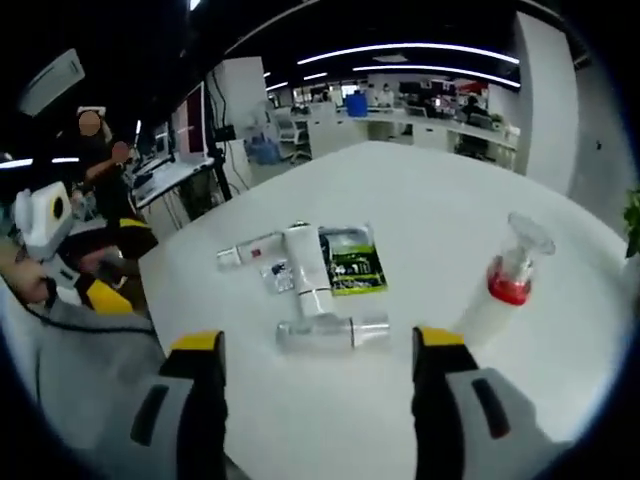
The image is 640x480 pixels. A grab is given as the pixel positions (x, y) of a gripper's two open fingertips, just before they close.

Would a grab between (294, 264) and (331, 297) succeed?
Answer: No

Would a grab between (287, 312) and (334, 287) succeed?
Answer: No

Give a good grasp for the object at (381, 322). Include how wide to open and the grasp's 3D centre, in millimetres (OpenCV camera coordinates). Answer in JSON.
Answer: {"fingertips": [[288, 291], [335, 271]], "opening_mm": 73, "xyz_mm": [-8, 60, 288]}

